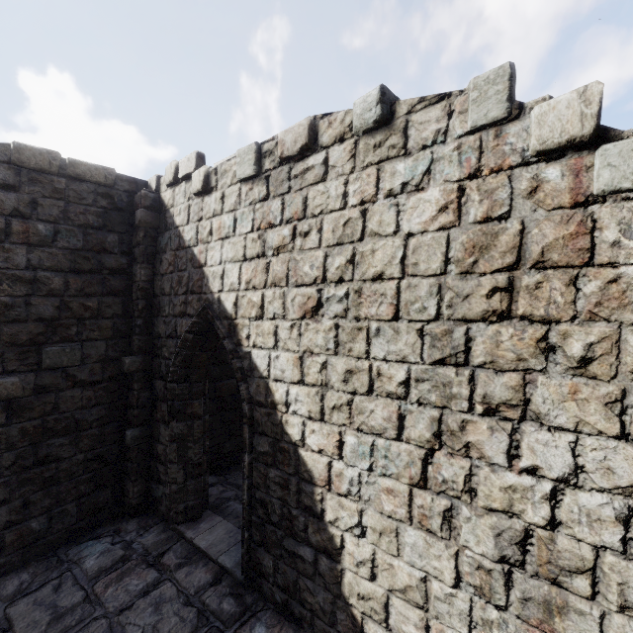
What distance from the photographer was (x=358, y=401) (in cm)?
357

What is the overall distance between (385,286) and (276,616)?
4.70 m

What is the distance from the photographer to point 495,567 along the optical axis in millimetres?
2756

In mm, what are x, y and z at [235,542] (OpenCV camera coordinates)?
(-1414, 3964, 5551)

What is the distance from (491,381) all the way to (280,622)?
14.2 ft

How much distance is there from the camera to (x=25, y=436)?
206 inches

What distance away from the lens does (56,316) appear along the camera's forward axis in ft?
18.0

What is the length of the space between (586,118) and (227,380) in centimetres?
806

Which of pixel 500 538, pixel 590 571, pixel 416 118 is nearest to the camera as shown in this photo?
pixel 590 571

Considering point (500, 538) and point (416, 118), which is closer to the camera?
point (500, 538)

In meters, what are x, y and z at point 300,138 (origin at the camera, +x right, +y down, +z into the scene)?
(-0.20, -2.23, 3.97)

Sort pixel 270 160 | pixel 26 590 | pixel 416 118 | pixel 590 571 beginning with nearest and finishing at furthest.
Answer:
pixel 590 571, pixel 416 118, pixel 270 160, pixel 26 590

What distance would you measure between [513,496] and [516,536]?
1.11ft

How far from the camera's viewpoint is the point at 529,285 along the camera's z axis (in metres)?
2.54

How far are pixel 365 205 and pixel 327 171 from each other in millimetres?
744

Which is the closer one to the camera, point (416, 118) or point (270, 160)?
point (416, 118)

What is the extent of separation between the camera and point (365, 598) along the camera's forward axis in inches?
141

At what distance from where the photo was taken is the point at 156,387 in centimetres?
631

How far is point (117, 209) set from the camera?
6.18 m

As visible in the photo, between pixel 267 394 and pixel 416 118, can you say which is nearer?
pixel 416 118

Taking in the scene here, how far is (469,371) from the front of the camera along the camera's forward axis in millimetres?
2846

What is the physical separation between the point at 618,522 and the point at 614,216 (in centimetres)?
219

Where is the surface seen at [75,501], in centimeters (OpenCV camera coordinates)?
(-442, 340, 581)
